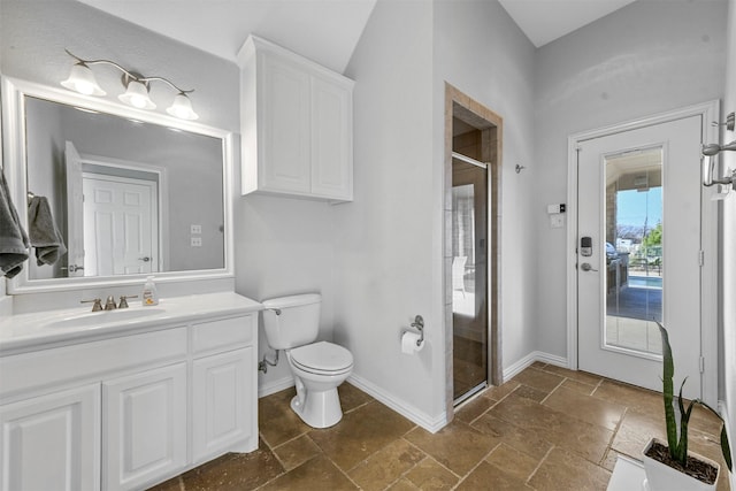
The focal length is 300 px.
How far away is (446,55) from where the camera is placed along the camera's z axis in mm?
1908

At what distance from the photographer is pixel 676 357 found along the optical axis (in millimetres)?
2176

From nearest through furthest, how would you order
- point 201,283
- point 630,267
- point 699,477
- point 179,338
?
1. point 699,477
2. point 179,338
3. point 201,283
4. point 630,267

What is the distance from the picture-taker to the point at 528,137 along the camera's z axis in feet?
9.21

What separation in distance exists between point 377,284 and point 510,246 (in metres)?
1.20

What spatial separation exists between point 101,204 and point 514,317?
307 cm

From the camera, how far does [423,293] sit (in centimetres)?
190

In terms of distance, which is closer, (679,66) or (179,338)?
(179,338)

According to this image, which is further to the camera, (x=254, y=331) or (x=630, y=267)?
(x=630, y=267)

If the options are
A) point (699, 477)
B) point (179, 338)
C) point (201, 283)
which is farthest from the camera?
point (201, 283)

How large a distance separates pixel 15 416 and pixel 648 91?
4.11m

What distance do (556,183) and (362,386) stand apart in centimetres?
251

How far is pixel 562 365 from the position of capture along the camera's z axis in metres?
2.74

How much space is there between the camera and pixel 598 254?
2.55 metres

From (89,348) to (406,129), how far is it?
6.57 ft

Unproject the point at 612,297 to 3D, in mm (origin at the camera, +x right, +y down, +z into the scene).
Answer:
(2045, 433, 2498)

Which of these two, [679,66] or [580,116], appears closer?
[679,66]

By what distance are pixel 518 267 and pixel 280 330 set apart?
2.06m

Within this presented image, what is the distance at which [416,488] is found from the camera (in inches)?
56.7

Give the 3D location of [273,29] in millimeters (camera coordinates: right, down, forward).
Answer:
(-651, -1484, 2049)

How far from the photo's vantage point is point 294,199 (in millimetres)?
2398

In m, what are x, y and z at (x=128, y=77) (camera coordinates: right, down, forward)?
(-1.40, -0.98, 1.74)

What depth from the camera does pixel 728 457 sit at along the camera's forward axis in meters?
1.00
